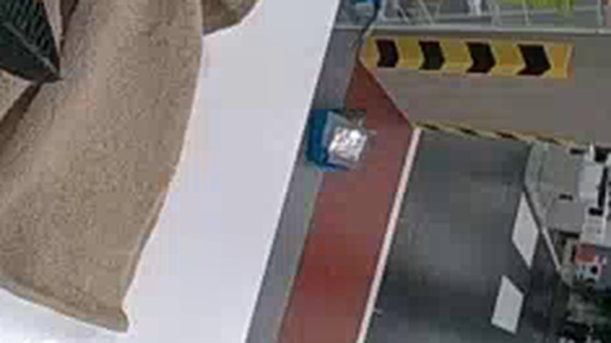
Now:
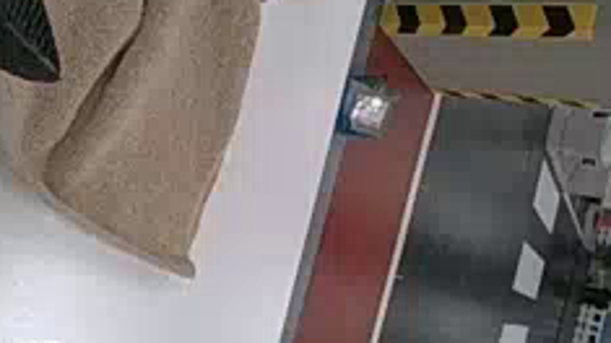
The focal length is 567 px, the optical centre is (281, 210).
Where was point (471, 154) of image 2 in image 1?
[451, 188]
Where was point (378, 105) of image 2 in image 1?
[356, 138]
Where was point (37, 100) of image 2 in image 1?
out of view
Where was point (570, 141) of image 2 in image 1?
[548, 177]
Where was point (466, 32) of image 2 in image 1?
[445, 68]
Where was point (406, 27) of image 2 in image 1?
[385, 61]
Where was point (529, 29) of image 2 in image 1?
[505, 67]
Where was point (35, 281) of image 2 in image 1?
out of view
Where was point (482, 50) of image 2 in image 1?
[461, 86]
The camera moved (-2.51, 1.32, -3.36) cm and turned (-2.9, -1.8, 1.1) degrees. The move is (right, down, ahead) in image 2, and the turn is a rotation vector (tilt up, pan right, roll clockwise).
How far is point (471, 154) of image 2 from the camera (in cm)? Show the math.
Same point in image 1: (451, 188)
Lens distortion: small
Without the rotation = (451, 188) rotated by (2.9, 1.8, -1.1) degrees = (470, 155)
Disparity in x = 470 − 471 = -1 px, too small to triangulate
Estimated depth ≈ 382.0 cm
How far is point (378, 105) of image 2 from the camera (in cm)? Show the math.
Same point in image 1: (356, 138)
Lens distortion: small
Without the rotation = (356, 138) rotated by (2.9, 1.8, -1.1) degrees = (373, 107)
Disparity in x = 373 − 378 = -5 px, too small to triangulate
Estimated depth ≈ 215.6 cm
